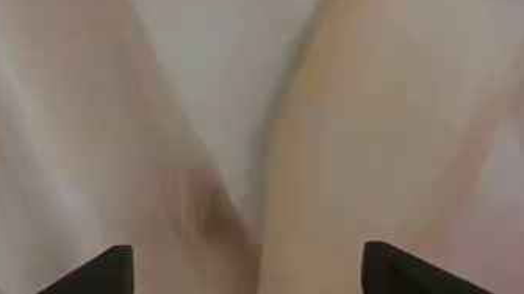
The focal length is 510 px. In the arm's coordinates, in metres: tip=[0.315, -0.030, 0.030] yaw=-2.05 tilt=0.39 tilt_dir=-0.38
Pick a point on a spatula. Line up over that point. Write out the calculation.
Spatula: pixel (379, 161)
Spot straight below the gripper: (249, 247)
Error right in the image ~ 0.040 m
Error up in the image ~ 0.027 m
Image right, in the arm's axes = (cos(yaw), sin(yaw)) = (cos(-2.05), sin(-2.05)) = (-0.461, -0.887)
Image up, in the arm's axes = (-sin(yaw), cos(yaw)) = (0.887, -0.461)
Move = error right * image right + error up * image up = 0.040 * (-0.461, -0.887) + 0.027 * (0.887, -0.461) = (0.006, -0.048) m
Goal = tip + move = (0.315, -0.030) + (0.006, -0.048) = (0.321, -0.078) m
Distance to move = sqrt(0.006**2 + (-0.048)**2) = 0.048 m
Lined up to begin with (within 0.02 m)? 0.048 >= 0.02, so no
